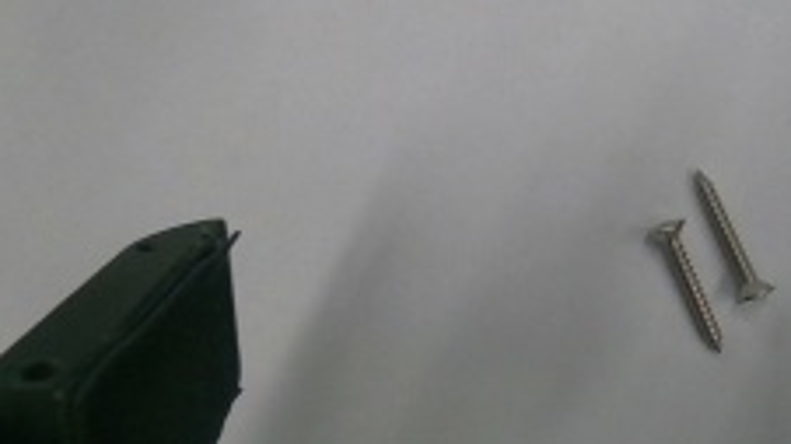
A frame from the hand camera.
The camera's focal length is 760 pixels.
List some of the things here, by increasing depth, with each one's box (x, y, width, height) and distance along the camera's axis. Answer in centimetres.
1. metal screw: [693, 171, 81, 133]; 13.3 cm
2. metal screw: [651, 220, 70, 133]; 13.4 cm

